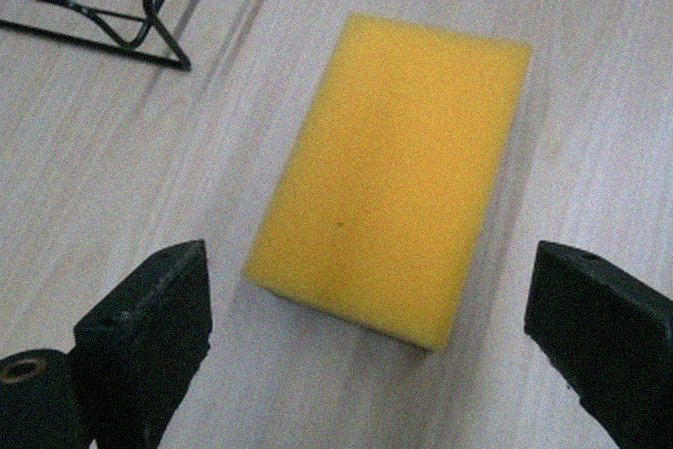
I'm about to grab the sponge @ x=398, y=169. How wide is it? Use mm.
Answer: Roughly 67 millimetres.
